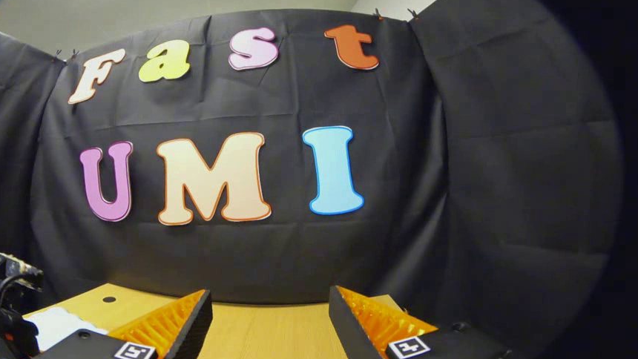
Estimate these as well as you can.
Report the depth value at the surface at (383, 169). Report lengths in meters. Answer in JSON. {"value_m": 0.741}
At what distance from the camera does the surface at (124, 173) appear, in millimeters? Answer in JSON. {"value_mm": 578}
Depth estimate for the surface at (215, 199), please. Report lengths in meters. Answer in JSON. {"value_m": 0.657}
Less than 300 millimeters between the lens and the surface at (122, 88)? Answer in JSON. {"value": false}
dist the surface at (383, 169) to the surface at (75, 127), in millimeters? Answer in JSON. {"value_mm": 1215}
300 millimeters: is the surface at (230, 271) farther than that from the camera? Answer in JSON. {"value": true}
